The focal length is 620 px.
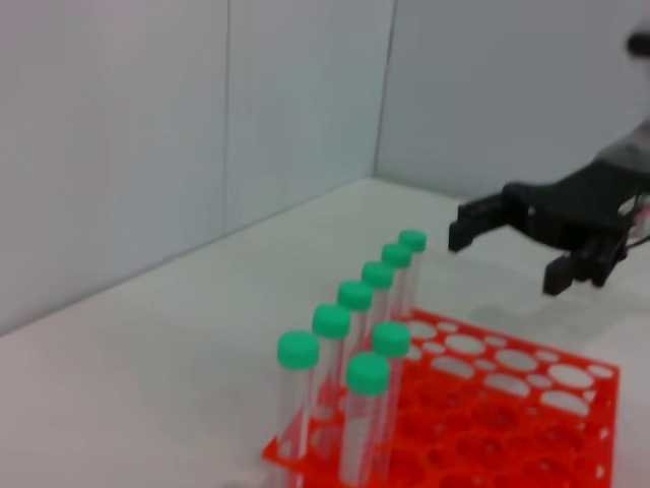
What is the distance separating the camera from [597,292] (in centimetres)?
68.7

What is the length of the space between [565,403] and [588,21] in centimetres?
57.4

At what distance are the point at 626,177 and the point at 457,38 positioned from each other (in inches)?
19.43

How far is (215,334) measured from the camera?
0.533 m

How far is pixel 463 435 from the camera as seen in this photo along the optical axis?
0.355 m

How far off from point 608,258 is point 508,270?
0.263 m

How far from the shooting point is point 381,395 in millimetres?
299

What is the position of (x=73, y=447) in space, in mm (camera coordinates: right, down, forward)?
(-154, 127, 395)

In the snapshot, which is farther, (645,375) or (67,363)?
(645,375)

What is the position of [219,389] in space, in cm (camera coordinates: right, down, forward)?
(-7.3, 10.7, 46.4)

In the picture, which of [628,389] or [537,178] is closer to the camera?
[628,389]

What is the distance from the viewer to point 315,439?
0.344 m

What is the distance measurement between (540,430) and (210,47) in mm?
471

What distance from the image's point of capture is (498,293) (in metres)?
0.663

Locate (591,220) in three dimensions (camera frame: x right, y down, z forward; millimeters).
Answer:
(205, -20, 467)

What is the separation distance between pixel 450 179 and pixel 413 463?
2.336ft

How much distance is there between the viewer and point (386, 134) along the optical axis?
1023 mm

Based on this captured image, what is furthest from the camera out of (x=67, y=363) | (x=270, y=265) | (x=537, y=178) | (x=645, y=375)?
(x=537, y=178)

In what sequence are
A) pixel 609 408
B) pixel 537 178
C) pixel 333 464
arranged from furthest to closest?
1. pixel 537 178
2. pixel 609 408
3. pixel 333 464

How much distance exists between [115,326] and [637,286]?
56.6 centimetres

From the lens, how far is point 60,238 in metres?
0.533

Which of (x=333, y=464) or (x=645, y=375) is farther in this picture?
(x=645, y=375)

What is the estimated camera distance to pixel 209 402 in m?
0.449
